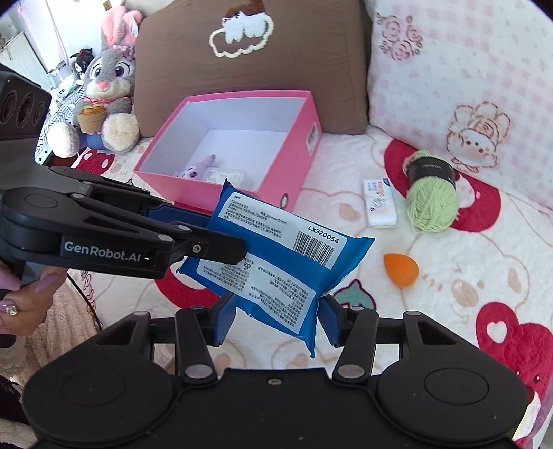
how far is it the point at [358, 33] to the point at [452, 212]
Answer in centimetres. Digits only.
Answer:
30.3
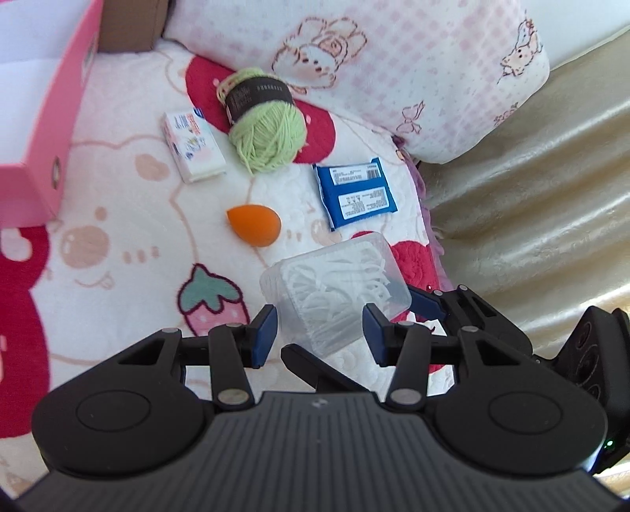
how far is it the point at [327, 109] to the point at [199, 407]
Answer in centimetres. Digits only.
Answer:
43.3
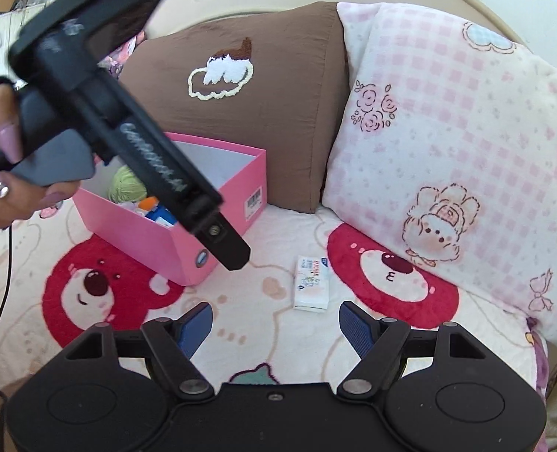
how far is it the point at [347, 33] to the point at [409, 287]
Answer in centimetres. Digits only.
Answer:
39.3
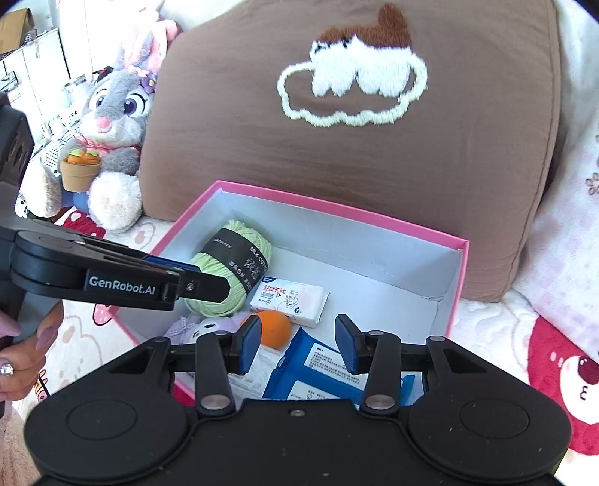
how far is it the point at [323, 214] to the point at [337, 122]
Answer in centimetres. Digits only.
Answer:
9.0
